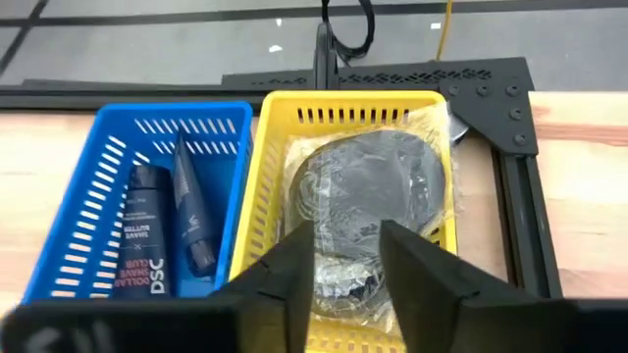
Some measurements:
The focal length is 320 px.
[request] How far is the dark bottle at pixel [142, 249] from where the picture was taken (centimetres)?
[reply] Approximately 21.9 cm.
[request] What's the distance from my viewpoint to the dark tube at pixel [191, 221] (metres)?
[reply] Approximately 0.209 m.
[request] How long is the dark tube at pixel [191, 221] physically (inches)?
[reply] Approximately 4.2 in.
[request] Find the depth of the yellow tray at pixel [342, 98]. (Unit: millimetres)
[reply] Approximately 205 mm.
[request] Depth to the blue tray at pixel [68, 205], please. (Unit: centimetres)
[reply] Approximately 19.5 cm.
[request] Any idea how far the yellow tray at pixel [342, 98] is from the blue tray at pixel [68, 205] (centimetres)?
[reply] Approximately 18.6 cm.
